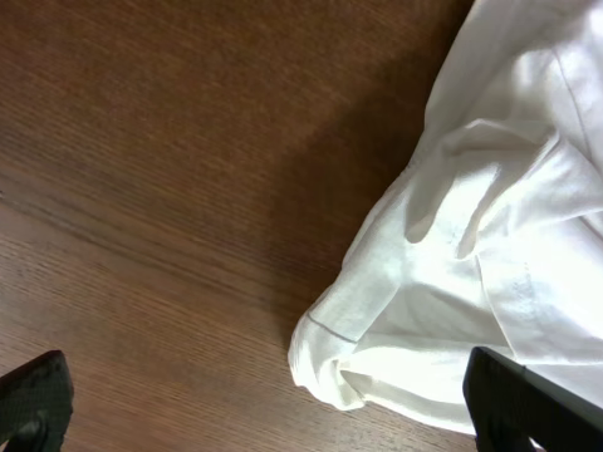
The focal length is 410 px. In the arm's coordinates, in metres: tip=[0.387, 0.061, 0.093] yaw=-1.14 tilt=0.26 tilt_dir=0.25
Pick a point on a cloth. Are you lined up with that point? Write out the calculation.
Cloth: pixel (509, 256)
Where the gripper would land: (259, 254)
Gap right in the picture ≈ 0.102 m
Gap up in the picture ≈ 0.007 m
Picture right, in the arm's axes = (cos(yaw), sin(yaw)) = (cos(-1.14), sin(-1.14)) = (0.418, -0.909)
Picture up, in the arm's axes = (-sin(yaw), cos(yaw)) = (0.909, 0.418)
Move = gap right × picture right + gap up × picture up = 0.102 × (0.418, -0.909) + 0.007 × (0.909, 0.418) = (0.049, -0.090) m
New position = tip + move = (0.387, 0.061) + (0.049, -0.090) = (0.436, -0.029) m
Distance to move = √(0.049² + (-0.090)²) = 0.102 m
Lined up (within 0.02 m)? 0.102 ≥ 0.02, so no
